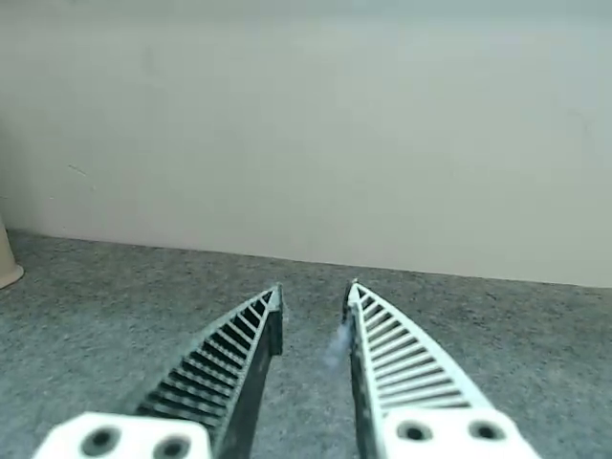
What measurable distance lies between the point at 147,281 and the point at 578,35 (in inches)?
14.56

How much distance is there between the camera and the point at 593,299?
337mm

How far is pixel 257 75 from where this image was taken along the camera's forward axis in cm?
34.1

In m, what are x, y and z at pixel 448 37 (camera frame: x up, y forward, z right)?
(0.135, 0.305, 0.100)

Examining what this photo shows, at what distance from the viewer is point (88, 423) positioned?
0.076 metres

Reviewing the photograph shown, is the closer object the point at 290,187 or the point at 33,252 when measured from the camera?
the point at 290,187

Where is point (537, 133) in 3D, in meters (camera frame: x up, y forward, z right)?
(0.071, 0.318, 0.170)

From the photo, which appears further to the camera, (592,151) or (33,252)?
(33,252)

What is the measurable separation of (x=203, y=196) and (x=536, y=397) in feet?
0.980

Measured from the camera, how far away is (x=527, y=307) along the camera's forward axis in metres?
0.329

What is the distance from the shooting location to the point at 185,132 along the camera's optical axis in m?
0.372

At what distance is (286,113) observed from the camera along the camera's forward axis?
34.9 centimetres

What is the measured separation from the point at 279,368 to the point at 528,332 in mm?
175

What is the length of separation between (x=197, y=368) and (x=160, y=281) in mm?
288

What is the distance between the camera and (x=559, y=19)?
0.286 meters

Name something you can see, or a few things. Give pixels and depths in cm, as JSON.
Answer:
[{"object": "pale plain wall", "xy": [306, 125], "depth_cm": 35.0}]

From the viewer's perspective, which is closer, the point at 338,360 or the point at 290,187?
the point at 338,360

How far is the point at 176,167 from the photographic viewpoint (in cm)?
38.9
